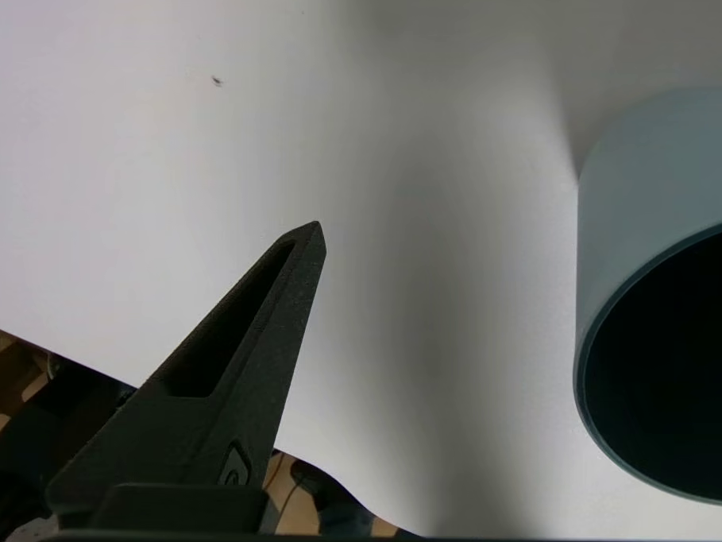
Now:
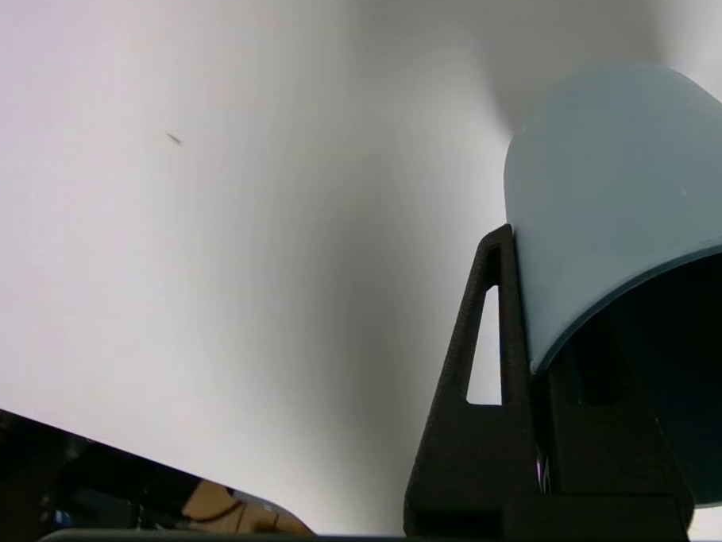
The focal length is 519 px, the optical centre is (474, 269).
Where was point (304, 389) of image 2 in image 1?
[359, 360]
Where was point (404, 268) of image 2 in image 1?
[478, 241]
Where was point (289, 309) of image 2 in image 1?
[347, 275]
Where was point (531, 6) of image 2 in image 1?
out of view
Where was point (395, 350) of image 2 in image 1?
[459, 329]
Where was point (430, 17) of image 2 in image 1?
out of view
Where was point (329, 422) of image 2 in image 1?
[383, 395]
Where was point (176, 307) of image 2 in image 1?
[229, 263]
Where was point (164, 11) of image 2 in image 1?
out of view
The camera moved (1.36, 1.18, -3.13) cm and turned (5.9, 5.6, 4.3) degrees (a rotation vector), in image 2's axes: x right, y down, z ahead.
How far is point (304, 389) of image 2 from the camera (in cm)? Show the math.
In image 1: (359, 360)
Lens distortion: small
With the camera's turn undone = (359, 360) rotated by (-5.9, -5.6, -4.3) degrees = (310, 430)
Disparity in y = 430 - 389 = 41 px
Pixels from centre = 430 - 269 = 161 px
Depth = (focal length * move down - pixels from centre * move ahead) / disparity = (519 * 1.18 - 161 * (-3.13)) / 41 = (612.42 - (-503.93)) / 41 = 1116.35 / 41 = 27.2 cm
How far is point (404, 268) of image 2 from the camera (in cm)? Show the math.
In image 1: (478, 241)
Lens distortion: small
With the camera's turn undone = (478, 241) rotated by (-5.9, -5.6, -4.3) degrees = (427, 296)
Disparity in y = 296 - 268 = 28 px
Pixels from centre = 296 - 269 = 27 px
Depth = (focal length * move down - pixels from centre * move ahead) / disparity = (519 * 1.18 - 27 * (-3.13)) / 28 = (612.42 - (-84.51)) / 28 = 696.93 / 28 = 24.9 cm
